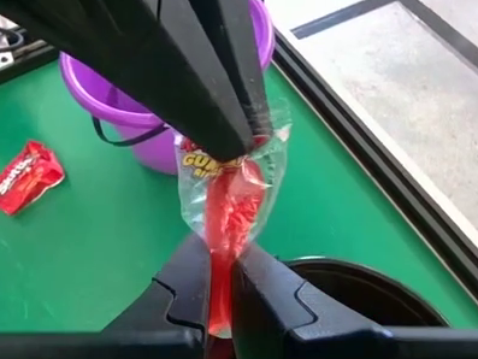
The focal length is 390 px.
Figure out the length of the red pack at (34, 172).
approximately 3.0 inches
